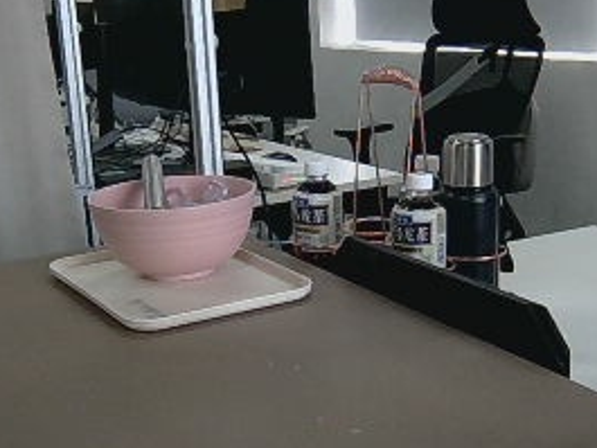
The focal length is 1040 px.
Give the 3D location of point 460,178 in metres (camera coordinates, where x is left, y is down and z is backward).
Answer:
(-0.187, -0.051, -1.208)

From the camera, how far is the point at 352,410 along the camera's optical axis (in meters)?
0.828

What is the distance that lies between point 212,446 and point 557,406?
27.3cm

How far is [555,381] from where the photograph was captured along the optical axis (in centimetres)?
86.4

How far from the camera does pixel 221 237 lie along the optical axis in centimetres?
118.6

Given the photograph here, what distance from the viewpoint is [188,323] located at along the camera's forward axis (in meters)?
1.053

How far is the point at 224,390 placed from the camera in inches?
34.59

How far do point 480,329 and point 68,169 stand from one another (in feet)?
3.872

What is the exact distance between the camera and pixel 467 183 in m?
1.206

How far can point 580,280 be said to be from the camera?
1459mm

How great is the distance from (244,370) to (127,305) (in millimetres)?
247

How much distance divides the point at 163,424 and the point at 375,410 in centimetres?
16.9

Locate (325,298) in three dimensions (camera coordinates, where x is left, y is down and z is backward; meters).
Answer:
(-0.029, 0.080, -1.120)

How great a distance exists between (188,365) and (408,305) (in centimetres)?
26.0

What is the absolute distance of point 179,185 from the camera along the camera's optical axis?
1.311m

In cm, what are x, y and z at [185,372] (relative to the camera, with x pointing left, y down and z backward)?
(10.1, 13.3, -92.4)

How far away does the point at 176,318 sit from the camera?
1.049 metres
